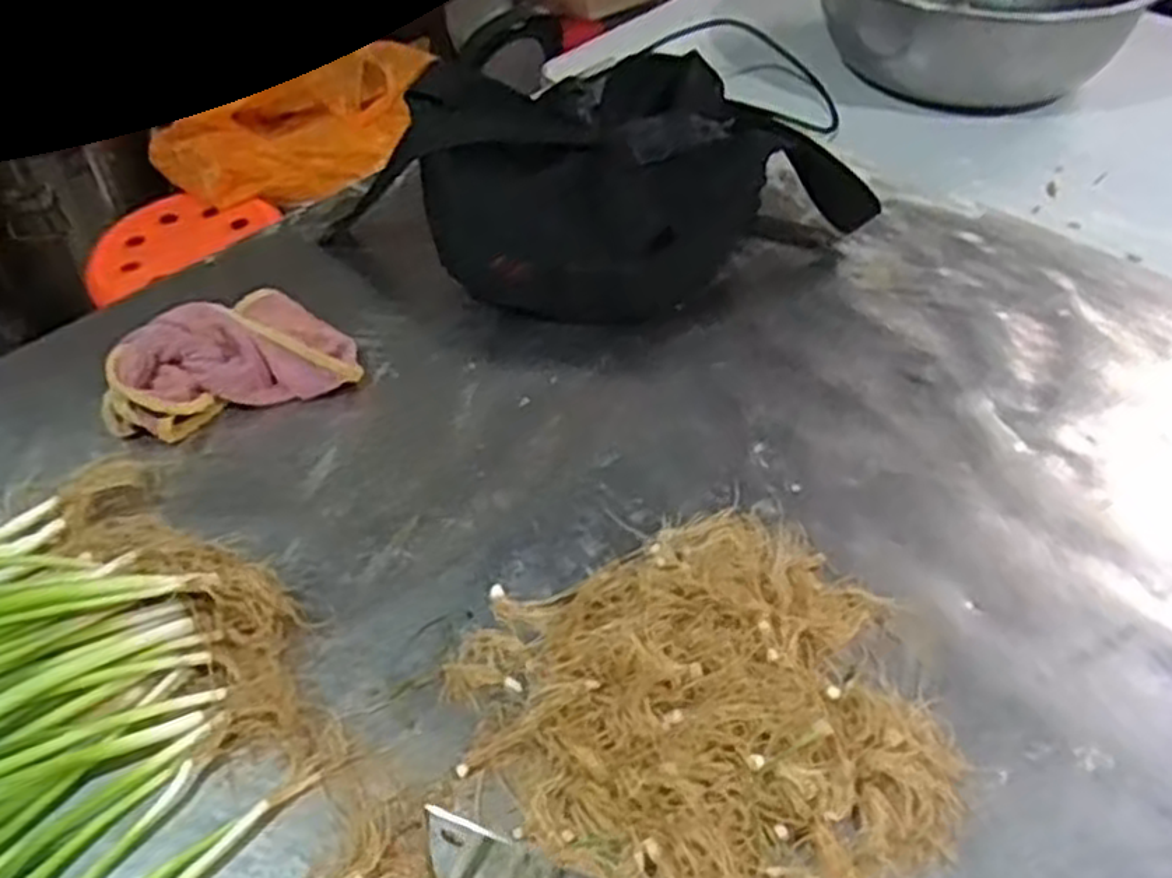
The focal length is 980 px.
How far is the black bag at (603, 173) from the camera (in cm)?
68.6
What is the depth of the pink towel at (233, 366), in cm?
61.2
